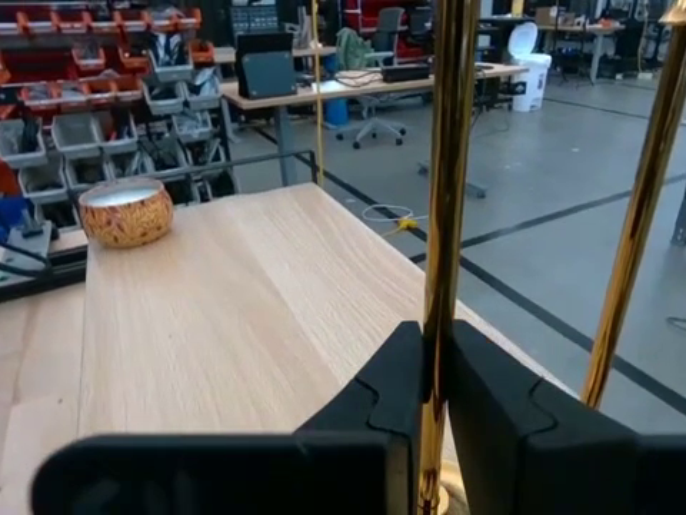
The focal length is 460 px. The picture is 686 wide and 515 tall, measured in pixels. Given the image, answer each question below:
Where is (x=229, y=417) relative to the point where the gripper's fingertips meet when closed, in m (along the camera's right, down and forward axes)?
(-0.069, 0.050, 0.097)

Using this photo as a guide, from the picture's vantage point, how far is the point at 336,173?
3.573 metres

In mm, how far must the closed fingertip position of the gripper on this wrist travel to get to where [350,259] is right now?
214

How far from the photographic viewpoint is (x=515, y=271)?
2158 mm

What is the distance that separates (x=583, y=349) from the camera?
164.0 cm

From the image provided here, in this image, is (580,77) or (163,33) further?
(580,77)

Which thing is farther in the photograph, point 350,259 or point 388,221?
point 388,221

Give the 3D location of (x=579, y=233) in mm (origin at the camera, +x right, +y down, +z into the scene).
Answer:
(1295, -130, 2415)

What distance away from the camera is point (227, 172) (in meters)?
2.332

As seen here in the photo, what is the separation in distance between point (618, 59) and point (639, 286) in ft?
15.709

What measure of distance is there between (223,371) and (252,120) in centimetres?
472.7

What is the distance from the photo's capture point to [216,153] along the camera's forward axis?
226.2 cm

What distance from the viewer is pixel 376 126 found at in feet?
14.368

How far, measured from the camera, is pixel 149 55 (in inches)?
78.59

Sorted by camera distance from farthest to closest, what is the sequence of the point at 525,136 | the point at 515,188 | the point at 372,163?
the point at 525,136
the point at 372,163
the point at 515,188

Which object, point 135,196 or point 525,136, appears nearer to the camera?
point 135,196

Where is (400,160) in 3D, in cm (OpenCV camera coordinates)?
(47.1, -77.4, 369.1)

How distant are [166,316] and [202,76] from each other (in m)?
2.070

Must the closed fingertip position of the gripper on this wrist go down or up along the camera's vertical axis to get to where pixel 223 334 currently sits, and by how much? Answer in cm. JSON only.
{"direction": "down", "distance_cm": 2.2}

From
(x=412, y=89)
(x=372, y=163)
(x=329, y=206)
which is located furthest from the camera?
(x=372, y=163)

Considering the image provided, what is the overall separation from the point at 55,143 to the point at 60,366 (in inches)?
71.50

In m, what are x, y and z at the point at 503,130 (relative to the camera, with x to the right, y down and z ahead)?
(1.531, -1.202, 4.269)

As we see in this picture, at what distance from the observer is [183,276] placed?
0.316 meters

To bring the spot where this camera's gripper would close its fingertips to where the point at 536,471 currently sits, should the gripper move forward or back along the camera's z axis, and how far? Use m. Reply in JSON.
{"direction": "back", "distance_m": 0.057}

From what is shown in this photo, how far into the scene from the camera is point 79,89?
197.4 cm

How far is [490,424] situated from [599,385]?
9.2cm

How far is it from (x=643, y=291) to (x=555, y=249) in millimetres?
488
